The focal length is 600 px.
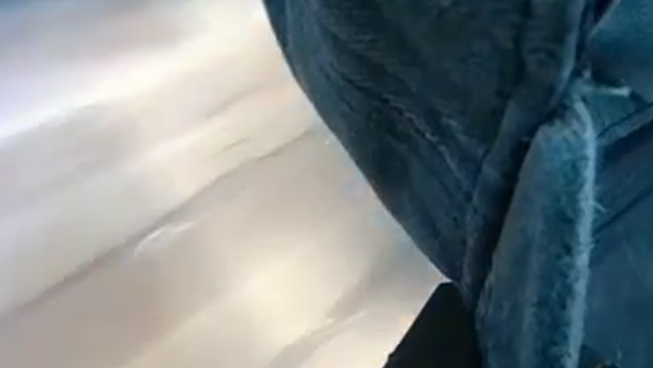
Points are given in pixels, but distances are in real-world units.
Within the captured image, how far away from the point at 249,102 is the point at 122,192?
10.2 cm

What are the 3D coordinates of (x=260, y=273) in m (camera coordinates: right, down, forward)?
(-0.038, 0.053, 0.364)

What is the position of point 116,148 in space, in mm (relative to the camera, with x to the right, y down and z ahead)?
(-113, -19, 355)

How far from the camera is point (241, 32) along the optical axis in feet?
1.389

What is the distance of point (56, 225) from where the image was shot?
1.069ft

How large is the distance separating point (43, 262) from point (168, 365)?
7.9 cm

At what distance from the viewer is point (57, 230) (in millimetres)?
326

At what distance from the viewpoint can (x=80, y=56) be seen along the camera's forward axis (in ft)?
1.204

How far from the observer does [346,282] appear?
389mm

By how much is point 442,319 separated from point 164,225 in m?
0.283

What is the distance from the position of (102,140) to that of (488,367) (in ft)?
1.040

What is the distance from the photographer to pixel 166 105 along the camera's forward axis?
0.379 metres

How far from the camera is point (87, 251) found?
0.328m

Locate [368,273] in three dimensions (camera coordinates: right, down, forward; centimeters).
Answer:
(2.9, 6.0, 39.9)

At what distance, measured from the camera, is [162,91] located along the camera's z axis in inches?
15.03

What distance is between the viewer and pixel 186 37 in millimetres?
403

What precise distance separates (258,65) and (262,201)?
9.8cm

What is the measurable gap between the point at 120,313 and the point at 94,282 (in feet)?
0.066
